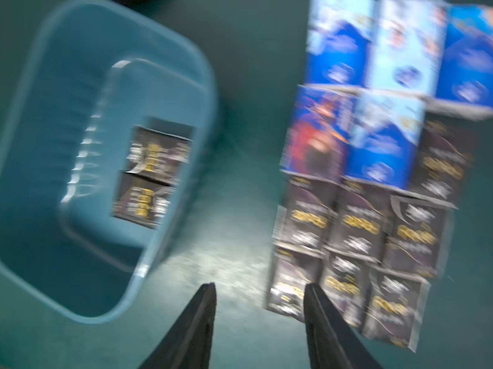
Hey, can you tell whether the gripper is left or right of the blue-white pack at [339, 25] in this picture? left
Taking the blue-white pack at [339, 25] as the reference point, is the black pack at [417, 241] to the right or to the left in the picture? right
Is the blue-white pack at [339, 25] down or up from the black pack at [417, 241], going by the image? up
